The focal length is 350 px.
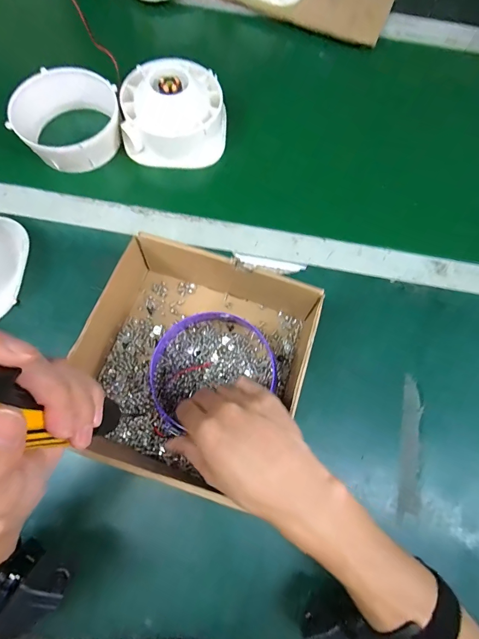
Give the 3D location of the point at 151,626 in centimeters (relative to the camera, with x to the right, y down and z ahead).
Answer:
(-7.6, 26.4, 29.8)

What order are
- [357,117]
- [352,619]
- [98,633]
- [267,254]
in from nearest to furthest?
[352,619], [98,633], [267,254], [357,117]

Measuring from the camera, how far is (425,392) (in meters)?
0.382

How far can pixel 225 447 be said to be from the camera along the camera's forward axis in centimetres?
24.9

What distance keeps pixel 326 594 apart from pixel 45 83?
633 millimetres

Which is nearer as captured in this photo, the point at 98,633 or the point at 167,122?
the point at 98,633

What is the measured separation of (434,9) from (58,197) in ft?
2.309

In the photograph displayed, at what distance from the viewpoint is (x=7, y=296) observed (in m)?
0.387

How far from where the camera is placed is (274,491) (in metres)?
0.238

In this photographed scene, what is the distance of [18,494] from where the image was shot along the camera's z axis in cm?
15.9

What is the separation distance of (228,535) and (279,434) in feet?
0.489

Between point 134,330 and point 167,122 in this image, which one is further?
point 167,122

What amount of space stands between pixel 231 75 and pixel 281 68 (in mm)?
92

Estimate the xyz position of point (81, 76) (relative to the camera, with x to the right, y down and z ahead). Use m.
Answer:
(-0.215, -0.330, 0.472)

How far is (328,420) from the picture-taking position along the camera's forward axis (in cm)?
36.4

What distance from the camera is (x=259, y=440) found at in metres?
0.250

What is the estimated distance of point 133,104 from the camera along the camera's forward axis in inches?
17.28

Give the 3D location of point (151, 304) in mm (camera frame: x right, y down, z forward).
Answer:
(-99, -17, 388)

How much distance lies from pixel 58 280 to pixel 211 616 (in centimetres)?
36.8

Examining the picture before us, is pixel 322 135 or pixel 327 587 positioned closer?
pixel 327 587

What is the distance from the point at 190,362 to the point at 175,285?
92mm

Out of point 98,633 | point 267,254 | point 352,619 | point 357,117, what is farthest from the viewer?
point 357,117

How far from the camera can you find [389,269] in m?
0.422
